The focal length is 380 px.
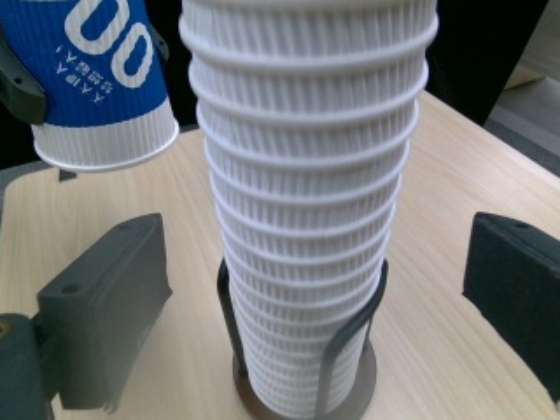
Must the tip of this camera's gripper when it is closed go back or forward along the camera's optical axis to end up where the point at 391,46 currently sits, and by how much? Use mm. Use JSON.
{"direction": "back", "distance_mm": 19}

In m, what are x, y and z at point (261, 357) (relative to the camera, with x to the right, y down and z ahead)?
(-0.010, 0.083, 0.213)

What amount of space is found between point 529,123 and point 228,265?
1.96 metres

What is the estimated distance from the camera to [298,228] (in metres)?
0.13

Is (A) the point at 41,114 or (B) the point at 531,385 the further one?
(B) the point at 531,385

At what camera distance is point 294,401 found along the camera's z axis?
234 millimetres

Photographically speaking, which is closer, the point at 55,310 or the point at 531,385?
the point at 55,310

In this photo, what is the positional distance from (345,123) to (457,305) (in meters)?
0.28

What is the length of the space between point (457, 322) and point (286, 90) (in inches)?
11.34

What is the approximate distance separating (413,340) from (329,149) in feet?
0.82

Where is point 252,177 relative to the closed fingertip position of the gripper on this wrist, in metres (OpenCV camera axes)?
(-0.018, -0.017, 0.009)

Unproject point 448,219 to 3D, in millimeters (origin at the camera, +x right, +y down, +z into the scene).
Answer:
(176, 10, 395)

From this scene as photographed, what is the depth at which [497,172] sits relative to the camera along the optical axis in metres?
0.45

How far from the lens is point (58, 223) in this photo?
16.36 inches

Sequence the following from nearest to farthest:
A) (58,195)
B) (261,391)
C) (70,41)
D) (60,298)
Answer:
(60,298) → (70,41) → (261,391) → (58,195)

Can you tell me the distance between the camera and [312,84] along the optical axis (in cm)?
9.6

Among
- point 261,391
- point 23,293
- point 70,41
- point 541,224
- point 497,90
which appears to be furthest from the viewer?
point 497,90

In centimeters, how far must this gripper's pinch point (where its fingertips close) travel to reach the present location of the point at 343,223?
2.2

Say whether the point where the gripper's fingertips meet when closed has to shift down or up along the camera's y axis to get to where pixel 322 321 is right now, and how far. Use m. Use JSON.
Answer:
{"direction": "down", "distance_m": 0.044}

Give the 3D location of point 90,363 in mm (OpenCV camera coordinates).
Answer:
(-32, 26, 65)

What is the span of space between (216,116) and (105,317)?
0.227 ft

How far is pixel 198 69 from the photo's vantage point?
0.11 meters

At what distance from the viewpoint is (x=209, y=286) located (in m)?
0.35

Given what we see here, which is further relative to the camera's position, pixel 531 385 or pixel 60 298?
pixel 531 385

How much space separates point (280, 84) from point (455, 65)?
4.316 feet

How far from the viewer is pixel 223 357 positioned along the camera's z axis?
0.30 metres

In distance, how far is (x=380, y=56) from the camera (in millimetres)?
94
